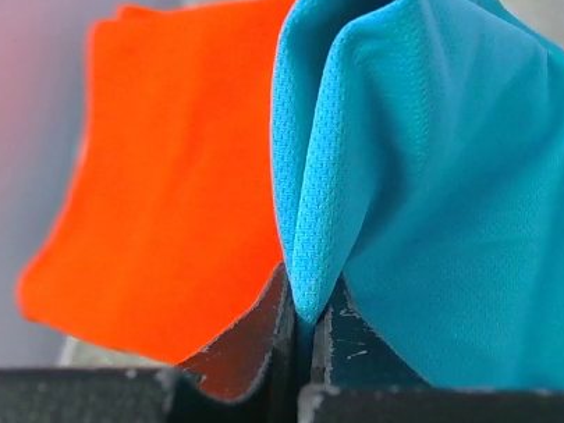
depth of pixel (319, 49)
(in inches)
4.5 in.
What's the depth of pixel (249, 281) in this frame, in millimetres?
245 mm.
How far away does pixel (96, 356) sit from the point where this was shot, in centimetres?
39.6 cm.
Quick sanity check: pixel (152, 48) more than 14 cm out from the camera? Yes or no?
Yes.
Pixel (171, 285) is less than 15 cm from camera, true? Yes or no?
No.
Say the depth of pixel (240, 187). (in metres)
0.263 m.
